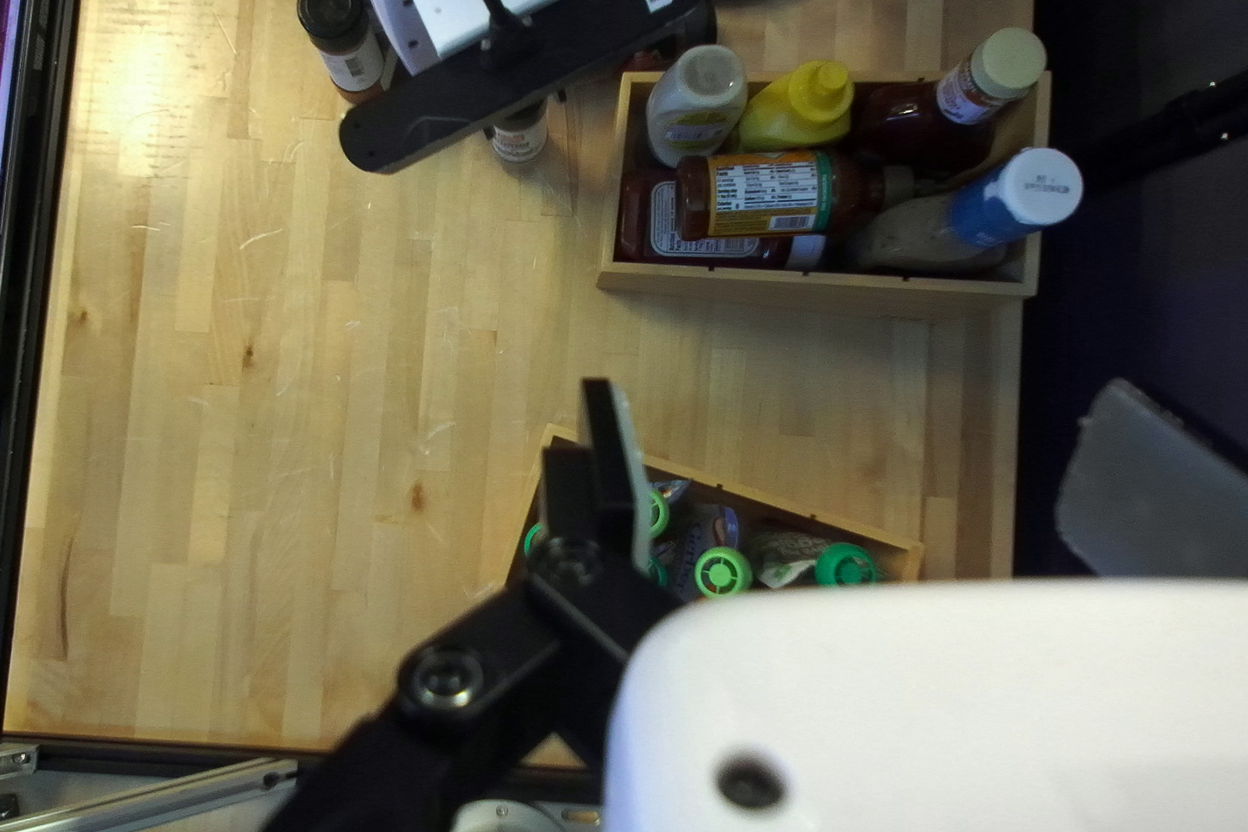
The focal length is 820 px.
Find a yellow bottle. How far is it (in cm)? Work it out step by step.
Location: (794, 116)
Edges: (743, 111), (851, 99)
Size in the image = sqrt((851 - 743)^2 + (111 - 99)^2) = 109 px
Physical size ≈ 6.8 cm
Distance = focal length * physical size / size in the image = 820 * 6.8 / 109 = 51.2 cm
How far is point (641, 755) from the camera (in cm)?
7.8
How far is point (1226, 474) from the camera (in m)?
0.121
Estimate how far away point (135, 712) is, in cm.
62.7
